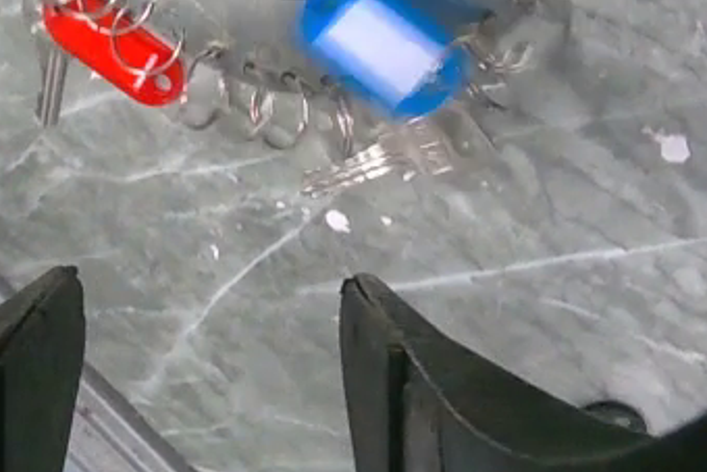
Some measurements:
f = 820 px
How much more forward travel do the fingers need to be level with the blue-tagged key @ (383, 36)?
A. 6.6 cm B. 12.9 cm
A.
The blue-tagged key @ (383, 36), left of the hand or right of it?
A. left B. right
B.
